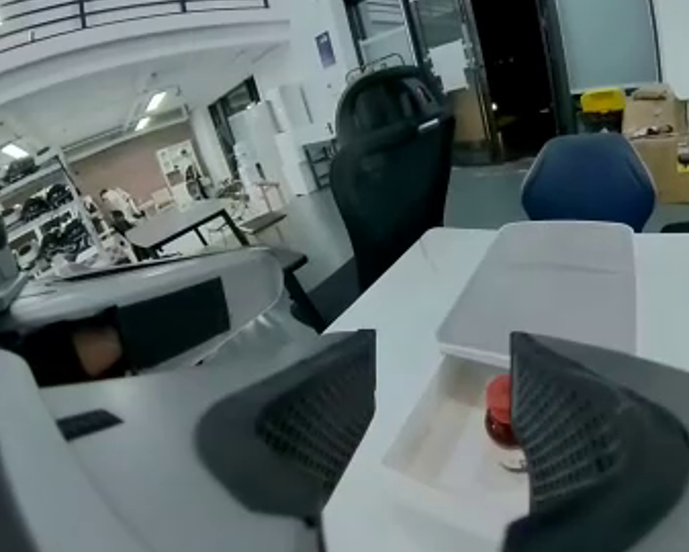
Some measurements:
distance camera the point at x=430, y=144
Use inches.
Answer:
I'd estimate 29.1 inches.
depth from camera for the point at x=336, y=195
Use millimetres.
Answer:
I'd estimate 621 millimetres.
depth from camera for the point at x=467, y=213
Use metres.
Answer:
2.379 metres, roughly.
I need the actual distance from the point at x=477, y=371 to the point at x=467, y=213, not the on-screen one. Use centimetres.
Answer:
Approximately 230.7 centimetres.
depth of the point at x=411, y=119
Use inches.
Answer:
It's about 24.7 inches away.
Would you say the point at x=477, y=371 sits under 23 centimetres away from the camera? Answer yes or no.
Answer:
no
